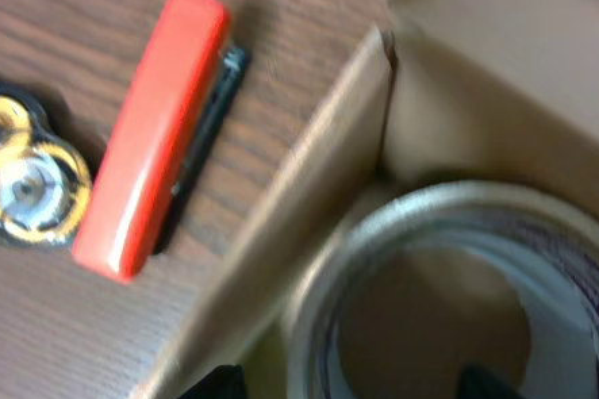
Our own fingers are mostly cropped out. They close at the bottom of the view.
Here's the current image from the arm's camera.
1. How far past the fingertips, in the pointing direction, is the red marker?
7 centimeters
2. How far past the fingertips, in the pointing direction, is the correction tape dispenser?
9 centimeters
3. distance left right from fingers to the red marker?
left by 6 centimeters
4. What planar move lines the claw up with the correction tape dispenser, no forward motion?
left by 13 centimeters, up by 2 centimeters
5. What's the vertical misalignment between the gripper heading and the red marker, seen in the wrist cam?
up by 4 centimeters
